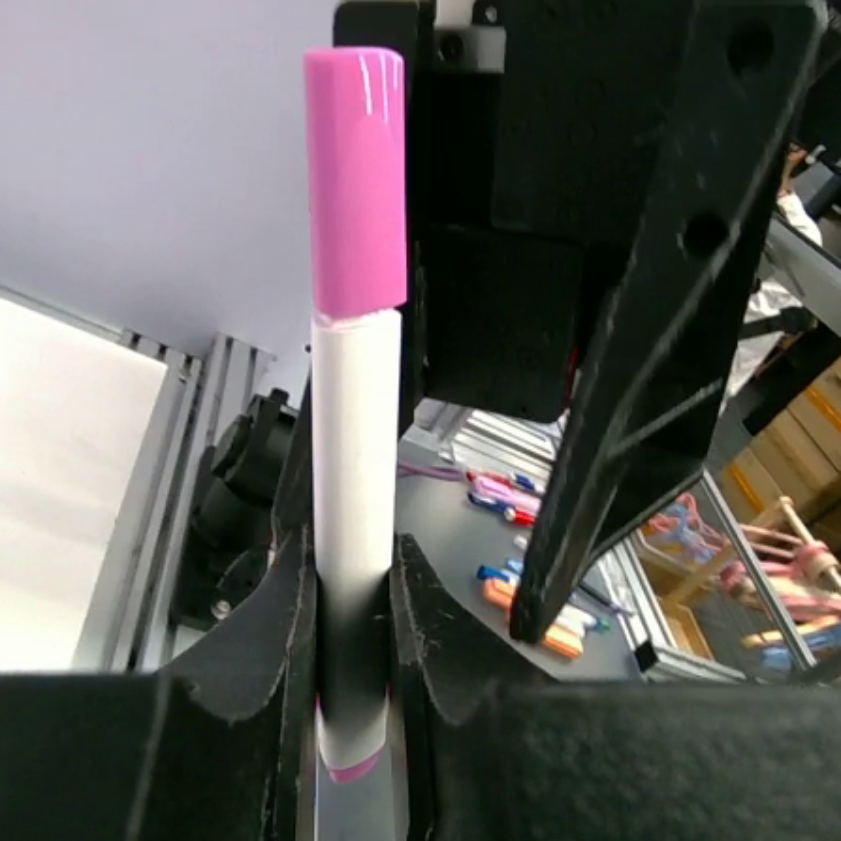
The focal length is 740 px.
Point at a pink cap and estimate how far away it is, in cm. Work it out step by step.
Pixel: (354, 83)
Edge pixels: (354, 49), (358, 314)
Size in pixels = √((358 - 354)² + (314 - 49)²) = 265 px
Actual size ≈ 3.1 cm
Distance = focal length × actual size / size in pixels = 740 × 3.1 / 265 = 8.7 cm
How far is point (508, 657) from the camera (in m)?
0.085
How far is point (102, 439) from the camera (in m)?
0.626
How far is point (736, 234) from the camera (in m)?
0.130
